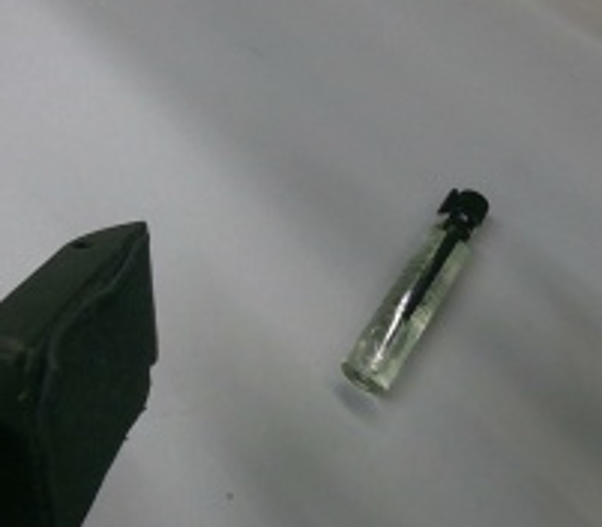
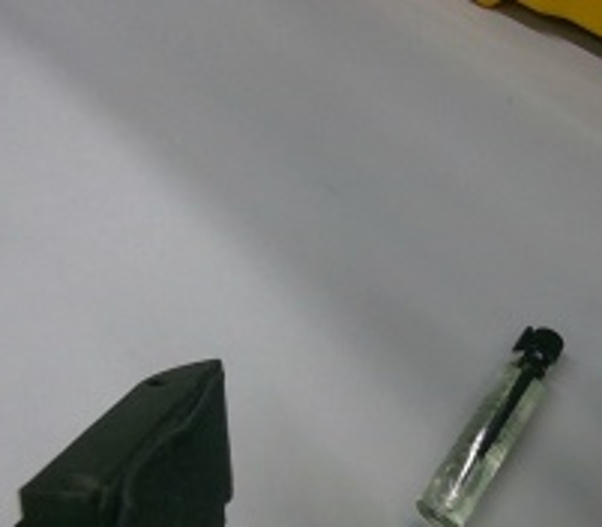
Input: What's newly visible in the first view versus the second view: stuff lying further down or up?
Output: Down
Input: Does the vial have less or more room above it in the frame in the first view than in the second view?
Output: Less
